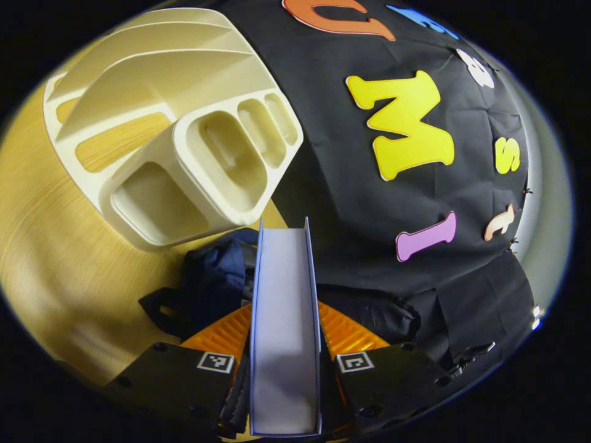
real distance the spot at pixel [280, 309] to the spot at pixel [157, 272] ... 16.5 cm
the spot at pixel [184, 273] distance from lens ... 19.9 cm
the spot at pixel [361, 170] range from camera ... 50.5 cm
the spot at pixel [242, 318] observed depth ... 10.7 cm
